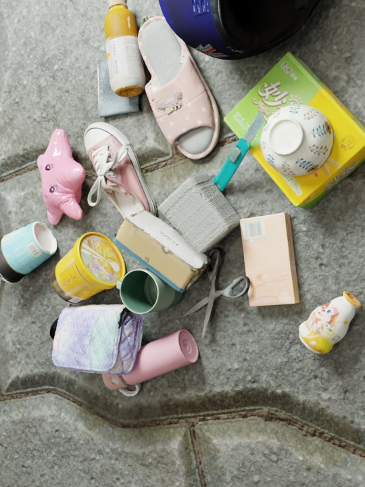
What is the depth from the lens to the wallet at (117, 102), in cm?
124.4
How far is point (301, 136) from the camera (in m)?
0.935
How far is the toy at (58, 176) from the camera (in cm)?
127.9
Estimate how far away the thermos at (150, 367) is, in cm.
119.6
